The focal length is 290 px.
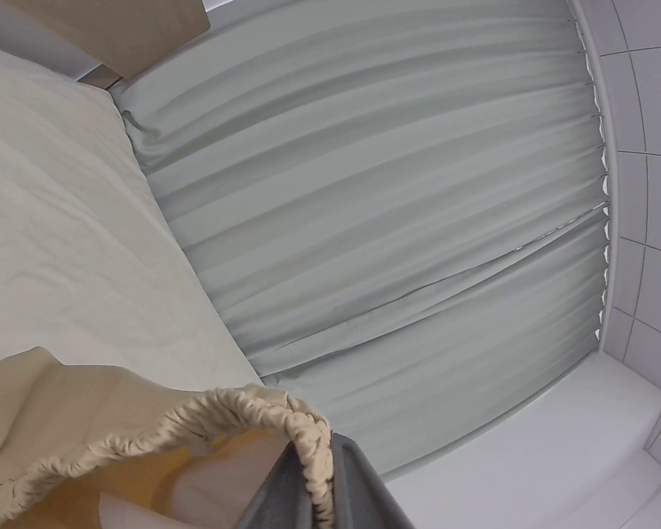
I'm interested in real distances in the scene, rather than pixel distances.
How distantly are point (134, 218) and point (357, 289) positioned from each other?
3.200 ft

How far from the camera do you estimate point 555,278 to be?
1.566m

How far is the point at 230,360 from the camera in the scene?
1125 mm

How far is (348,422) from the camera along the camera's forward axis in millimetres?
1536

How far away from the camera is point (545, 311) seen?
1627mm

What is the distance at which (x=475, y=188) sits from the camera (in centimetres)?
132.5

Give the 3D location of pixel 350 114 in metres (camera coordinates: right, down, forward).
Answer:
(0.086, -0.622, 1.127)

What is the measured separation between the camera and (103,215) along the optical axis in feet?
2.103

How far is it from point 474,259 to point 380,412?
1.019 metres

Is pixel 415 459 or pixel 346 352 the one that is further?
pixel 415 459

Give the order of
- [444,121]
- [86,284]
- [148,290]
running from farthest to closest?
[444,121], [148,290], [86,284]

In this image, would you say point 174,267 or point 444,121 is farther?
point 444,121

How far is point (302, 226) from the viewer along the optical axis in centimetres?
122.1

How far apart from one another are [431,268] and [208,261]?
1.066 metres

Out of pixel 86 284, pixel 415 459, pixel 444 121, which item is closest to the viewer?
pixel 86 284

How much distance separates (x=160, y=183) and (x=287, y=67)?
0.687 meters

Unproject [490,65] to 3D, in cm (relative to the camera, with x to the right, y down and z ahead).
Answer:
(77.3, -97.3, 114.3)

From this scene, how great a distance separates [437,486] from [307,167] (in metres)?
2.125

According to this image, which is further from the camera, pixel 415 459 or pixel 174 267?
pixel 415 459

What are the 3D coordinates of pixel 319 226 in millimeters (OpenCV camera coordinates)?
(-47, -164, 1233)

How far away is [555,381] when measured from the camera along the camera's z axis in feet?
6.169

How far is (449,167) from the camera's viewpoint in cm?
126.7

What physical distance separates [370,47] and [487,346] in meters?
1.679
